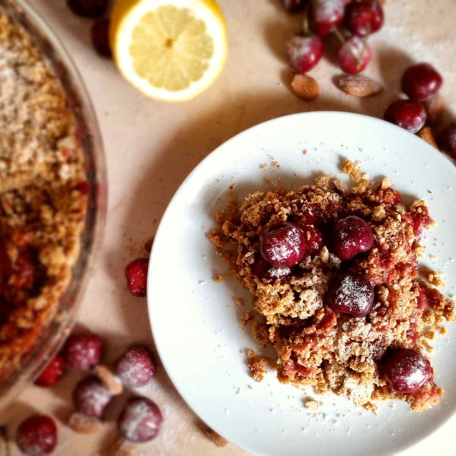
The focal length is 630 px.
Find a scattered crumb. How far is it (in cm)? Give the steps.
Pixel: (256, 365)
Edge pixels: (251, 349), (260, 380)
Size in the image = √((260 − 251)² + (380 − 349)²) = 32 px
Real size ≈ 1.7 cm
Depth = focal length × real size / size in the image = 630 × 1.7 / 32 = 33.5 cm
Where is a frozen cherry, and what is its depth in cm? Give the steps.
Pixel: (350, 295)
Edge pixels: (329, 288), (373, 301)
Size in the image = √((373 − 329)² + (301 − 288)²) = 46 px
Real size ≈ 2.1 cm
Depth = focal length × real size / size in the image = 630 × 2.1 / 46 = 28.8 cm
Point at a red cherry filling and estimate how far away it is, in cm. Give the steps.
Pixel: (406, 369)
Edge pixels: (383, 360), (426, 379)
Size in the image = √((426 − 383)² + (379 − 360)²) = 47 px
Real size ≈ 2.3 cm
Depth = focal length × real size / size in the image = 630 × 2.3 / 47 = 30.8 cm
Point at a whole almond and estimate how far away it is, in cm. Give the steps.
Pixel: (359, 85)
Edge pixels: (339, 82), (382, 89)
Size in the image = √((382 − 339)² + (89 − 82)²) = 44 px
Real size ≈ 2.3 cm
Depth = focal length × real size / size in the image = 630 × 2.3 / 44 = 32.9 cm
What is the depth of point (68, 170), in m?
0.280
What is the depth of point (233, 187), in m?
0.323
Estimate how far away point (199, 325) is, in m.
0.325
